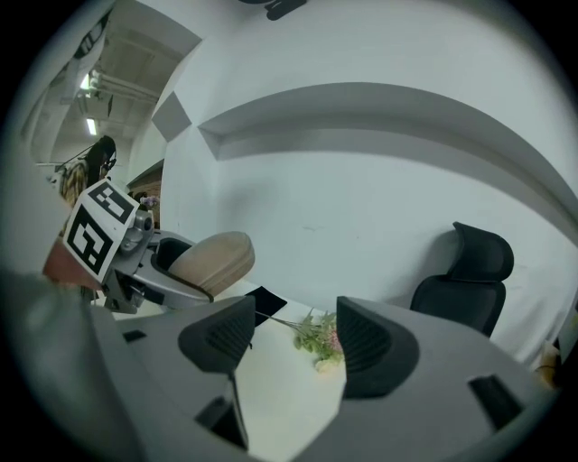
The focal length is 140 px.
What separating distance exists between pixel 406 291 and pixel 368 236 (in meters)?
0.25

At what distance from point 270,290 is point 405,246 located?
57.2 cm

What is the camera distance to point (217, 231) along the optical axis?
0.72 metres

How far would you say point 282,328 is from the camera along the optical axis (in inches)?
14.13

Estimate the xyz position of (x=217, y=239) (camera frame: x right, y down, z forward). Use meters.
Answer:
(-0.097, 0.014, 0.165)

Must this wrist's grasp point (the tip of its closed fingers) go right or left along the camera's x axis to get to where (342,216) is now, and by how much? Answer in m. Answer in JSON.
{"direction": "right", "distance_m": 0.183}

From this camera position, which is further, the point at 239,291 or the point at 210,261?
the point at 239,291

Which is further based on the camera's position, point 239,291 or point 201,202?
point 201,202

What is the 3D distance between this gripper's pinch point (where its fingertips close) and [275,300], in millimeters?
432

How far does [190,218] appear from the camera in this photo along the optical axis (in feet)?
1.97

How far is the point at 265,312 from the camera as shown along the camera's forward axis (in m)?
0.41

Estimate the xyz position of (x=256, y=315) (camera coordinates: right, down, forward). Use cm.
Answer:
(-11.1, 27.9, 38.8)

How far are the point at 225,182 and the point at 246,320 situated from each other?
72.7 centimetres

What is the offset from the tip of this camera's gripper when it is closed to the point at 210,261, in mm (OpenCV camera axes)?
(-90, -14, 41)

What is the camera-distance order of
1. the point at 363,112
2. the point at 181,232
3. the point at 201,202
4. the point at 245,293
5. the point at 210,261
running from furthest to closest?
1. the point at 201,202
2. the point at 181,232
3. the point at 245,293
4. the point at 363,112
5. the point at 210,261

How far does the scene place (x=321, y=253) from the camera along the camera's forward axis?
0.49 meters

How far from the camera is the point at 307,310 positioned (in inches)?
17.73

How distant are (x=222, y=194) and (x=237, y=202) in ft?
0.42

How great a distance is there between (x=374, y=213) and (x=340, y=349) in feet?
1.32

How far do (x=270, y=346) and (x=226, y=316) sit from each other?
0.35 meters

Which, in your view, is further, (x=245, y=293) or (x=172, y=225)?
(x=172, y=225)

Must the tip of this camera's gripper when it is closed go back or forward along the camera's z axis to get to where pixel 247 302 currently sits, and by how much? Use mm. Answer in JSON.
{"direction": "back", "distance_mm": 22}

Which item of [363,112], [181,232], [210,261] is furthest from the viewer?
[181,232]

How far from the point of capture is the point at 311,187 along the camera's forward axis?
1.579 feet

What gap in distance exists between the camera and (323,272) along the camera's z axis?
0.49 meters

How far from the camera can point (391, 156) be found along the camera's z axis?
0.36m

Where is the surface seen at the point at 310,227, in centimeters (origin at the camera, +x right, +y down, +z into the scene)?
(7.0, -0.4, 49.9)
